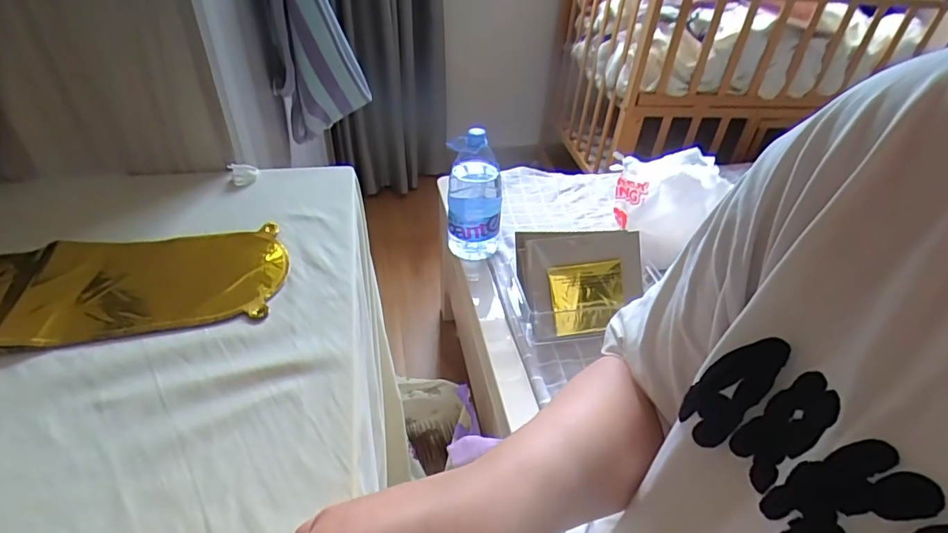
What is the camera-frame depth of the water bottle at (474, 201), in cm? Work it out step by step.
Edge pixels: (474, 126), (475, 260)
Real span across the view ≈ 25.4 cm
Apparent span = √((475 − 474)² + (260 − 126)²) = 134 px
Focal length ≈ 510 px
Distance = focal length × real span ÷ apparent span = 510 × 25.4 ÷ 134 = 96.7 cm
